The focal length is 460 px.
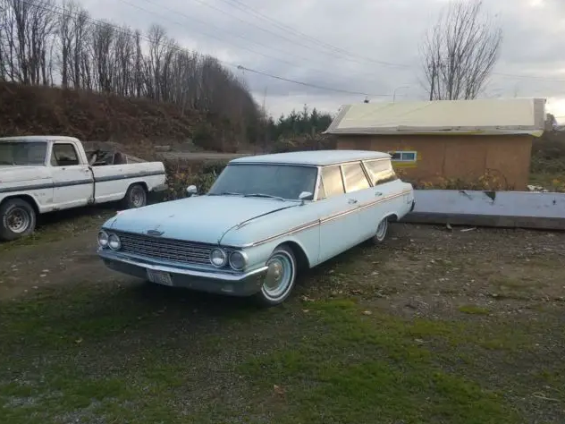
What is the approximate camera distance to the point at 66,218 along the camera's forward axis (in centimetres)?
985

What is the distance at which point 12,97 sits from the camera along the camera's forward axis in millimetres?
25116

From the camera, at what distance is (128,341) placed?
4058 millimetres

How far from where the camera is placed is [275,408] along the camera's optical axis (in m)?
3.05

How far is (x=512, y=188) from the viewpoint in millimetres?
12002

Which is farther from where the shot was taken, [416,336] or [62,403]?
[416,336]

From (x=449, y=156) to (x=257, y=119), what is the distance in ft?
126

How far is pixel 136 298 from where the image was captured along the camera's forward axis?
5100 millimetres

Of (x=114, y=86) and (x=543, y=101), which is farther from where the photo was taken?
(x=114, y=86)

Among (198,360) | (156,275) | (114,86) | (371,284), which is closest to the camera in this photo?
(198,360)

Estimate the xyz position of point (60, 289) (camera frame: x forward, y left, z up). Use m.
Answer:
(5.47, 2.62, -0.91)

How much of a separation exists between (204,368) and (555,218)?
740 centimetres

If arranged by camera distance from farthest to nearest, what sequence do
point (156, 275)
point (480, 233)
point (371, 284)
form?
point (480, 233)
point (371, 284)
point (156, 275)

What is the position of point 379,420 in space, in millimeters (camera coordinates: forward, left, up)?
(2890, -603, -1297)

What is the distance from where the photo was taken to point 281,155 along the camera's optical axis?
654 centimetres

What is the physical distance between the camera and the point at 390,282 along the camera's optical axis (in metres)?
5.62

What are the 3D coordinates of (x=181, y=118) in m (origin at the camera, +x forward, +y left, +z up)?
(42.56, 9.30, 8.57)

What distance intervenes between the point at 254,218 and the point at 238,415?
1.95m

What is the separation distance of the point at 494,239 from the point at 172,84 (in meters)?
43.9

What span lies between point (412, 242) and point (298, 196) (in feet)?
10.1

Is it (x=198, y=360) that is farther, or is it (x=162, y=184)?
(x=162, y=184)

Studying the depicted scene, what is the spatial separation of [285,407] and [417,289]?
2792 mm

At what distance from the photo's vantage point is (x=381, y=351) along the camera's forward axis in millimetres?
3795
